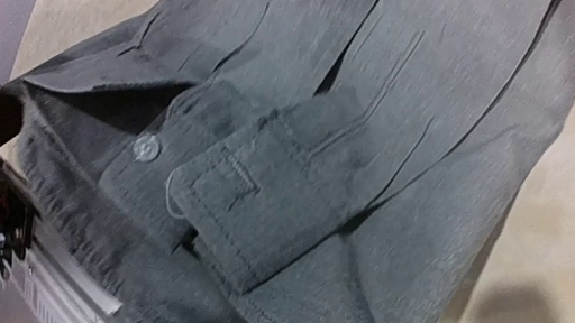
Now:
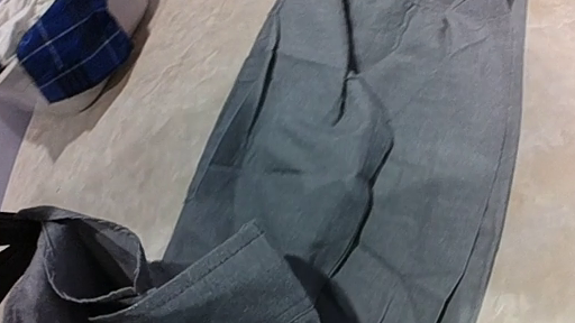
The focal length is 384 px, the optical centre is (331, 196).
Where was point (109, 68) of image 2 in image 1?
out of view
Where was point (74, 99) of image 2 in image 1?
out of view
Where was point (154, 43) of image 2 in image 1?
out of view
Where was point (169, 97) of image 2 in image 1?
out of view
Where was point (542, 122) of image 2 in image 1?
out of view
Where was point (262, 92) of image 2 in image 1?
out of view
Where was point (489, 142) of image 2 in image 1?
out of view
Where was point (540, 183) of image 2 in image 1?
out of view
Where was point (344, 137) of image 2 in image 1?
out of view
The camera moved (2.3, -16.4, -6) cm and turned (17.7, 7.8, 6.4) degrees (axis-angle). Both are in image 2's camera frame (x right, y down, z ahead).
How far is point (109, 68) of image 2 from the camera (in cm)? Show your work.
Match in image 1: out of view, so can't triangulate
Depth ~ 42.2 cm
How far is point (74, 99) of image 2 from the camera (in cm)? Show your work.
Match in image 1: out of view, so can't triangulate
Depth ~ 42.5 cm
